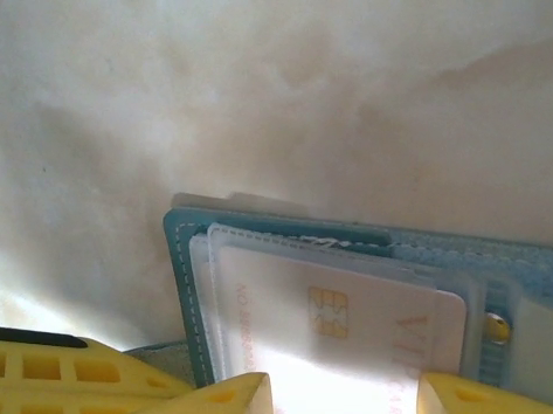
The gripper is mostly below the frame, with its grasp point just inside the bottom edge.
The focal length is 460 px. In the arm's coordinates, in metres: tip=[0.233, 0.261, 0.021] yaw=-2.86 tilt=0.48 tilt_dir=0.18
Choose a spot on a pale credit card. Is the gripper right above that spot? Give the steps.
Pale credit card: pixel (344, 338)
Where the gripper would land: (360, 374)
Error right in the picture ≈ -0.004 m
Error up in the picture ≈ 0.008 m
Picture right, in the arm's axes = (cos(yaw), sin(yaw)) = (cos(-2.86), sin(-2.86)) = (-0.961, -0.278)
Picture up, in the arm's axes = (-sin(yaw), cos(yaw)) = (0.278, -0.961)
Move = error right × picture right + error up × picture up = -0.004 × (-0.961, -0.278) + 0.008 × (0.278, -0.961) = (0.006, -0.007) m
Goal = tip + move = (0.233, 0.261) + (0.006, -0.007) = (0.239, 0.254) m
Length of the move = √(0.006² + (-0.007)²) = 0.009 m
Lined up (within 0.02 m)? 0.009 < 0.02, so yes
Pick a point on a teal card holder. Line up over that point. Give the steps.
Teal card holder: pixel (185, 274)
Where the gripper would land: (360, 374)
Error right in the picture ≈ -0.050 m
Error up in the picture ≈ 0.011 m
Picture right, in the arm's axes = (cos(yaw), sin(yaw)) = (cos(-2.86), sin(-2.86)) = (-0.961, -0.278)
Picture up, in the arm's axes = (-sin(yaw), cos(yaw)) = (0.278, -0.961)
Move = error right × picture right + error up × picture up = -0.050 × (-0.961, -0.278) + 0.011 × (0.278, -0.961) = (0.051, 0.003) m
Goal = tip + move = (0.233, 0.261) + (0.051, 0.003) = (0.284, 0.264) m
Length of the move = √(0.051² + 0.003²) = 0.051 m
Lined up before the move (within 0.02 m)? 0.051 ≥ 0.02, so no
